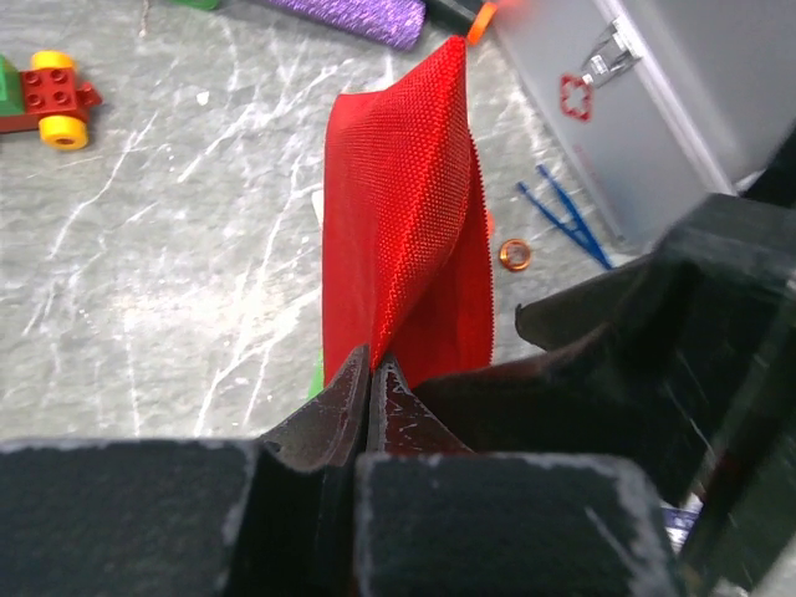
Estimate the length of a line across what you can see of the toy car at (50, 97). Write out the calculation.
Real span ≈ 6.3 cm
Opposite edges: (50, 51), (50, 144)
Span in pixels = 144 − 51 = 93 px
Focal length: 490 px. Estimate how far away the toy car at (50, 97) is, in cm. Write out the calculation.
Distance from the camera = focal length × real span ÷ span in pixels = 490 × 6.3 ÷ 93 = 33.2 cm
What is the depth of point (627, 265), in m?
0.174
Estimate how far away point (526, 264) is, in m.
0.389
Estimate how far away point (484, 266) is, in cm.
16.3
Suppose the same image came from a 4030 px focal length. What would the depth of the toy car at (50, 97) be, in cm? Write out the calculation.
Distance from the camera = focal length × real span ÷ span in pixels = 4030 × 6.3 ÷ 93 = 273.0 cm
